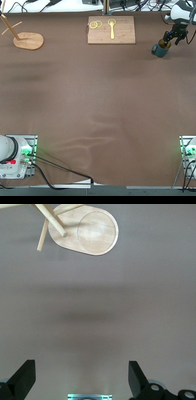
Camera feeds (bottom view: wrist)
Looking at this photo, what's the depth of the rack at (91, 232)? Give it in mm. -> 488
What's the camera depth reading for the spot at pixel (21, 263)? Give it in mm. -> 512
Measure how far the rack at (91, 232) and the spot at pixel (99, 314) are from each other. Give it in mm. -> 277
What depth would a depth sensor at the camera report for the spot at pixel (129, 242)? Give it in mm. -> 513
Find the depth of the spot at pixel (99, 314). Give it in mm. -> 578
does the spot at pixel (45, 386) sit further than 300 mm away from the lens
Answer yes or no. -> yes
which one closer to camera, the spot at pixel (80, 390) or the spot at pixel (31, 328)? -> spot at pixel (31, 328)
